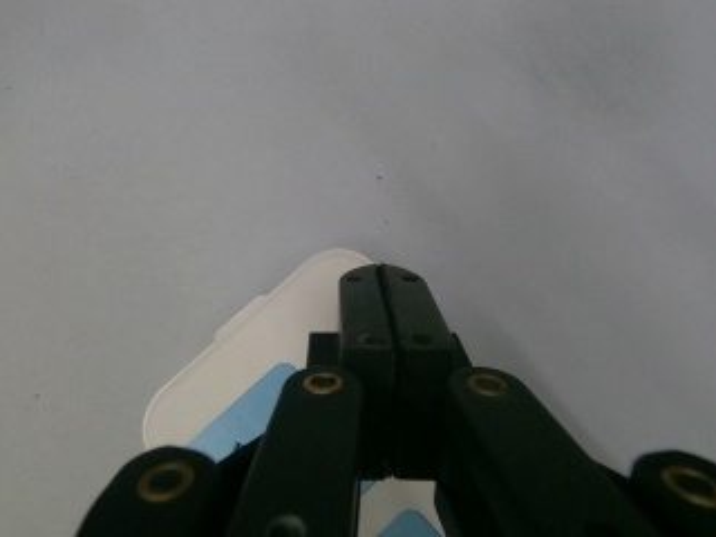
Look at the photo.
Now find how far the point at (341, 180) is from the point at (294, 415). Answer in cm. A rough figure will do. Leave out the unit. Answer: 11
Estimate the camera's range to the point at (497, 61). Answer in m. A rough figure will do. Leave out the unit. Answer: 0.17
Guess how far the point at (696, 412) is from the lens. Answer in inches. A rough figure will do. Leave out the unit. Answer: 5
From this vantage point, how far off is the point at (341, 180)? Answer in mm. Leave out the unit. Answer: 157
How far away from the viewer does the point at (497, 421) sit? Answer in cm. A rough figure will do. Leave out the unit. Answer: 6
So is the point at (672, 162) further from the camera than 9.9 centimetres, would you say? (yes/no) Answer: yes
